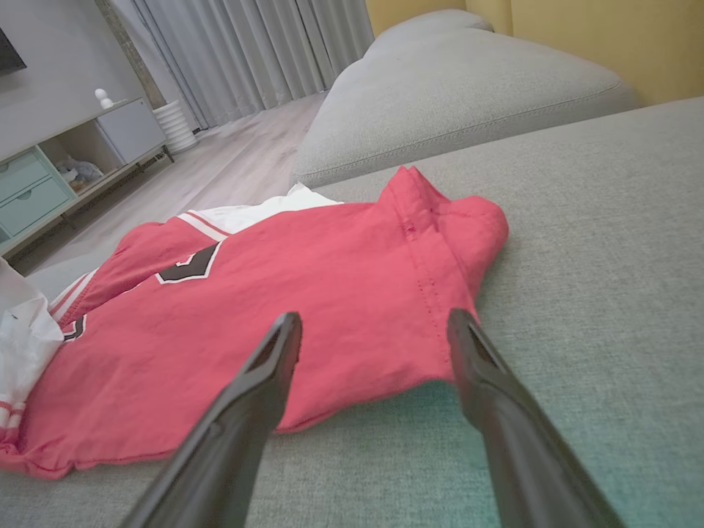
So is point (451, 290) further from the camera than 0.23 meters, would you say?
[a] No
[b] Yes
[a]
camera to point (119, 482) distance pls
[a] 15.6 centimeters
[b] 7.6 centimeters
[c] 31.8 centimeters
[a]
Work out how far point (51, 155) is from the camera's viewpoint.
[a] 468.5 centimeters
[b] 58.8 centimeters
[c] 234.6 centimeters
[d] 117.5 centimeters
[c]
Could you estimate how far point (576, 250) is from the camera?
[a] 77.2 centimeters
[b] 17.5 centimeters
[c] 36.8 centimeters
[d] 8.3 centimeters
[b]
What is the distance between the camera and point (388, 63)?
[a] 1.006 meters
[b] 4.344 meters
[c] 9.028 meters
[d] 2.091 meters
[a]
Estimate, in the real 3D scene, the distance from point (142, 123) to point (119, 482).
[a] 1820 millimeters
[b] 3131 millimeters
[b]
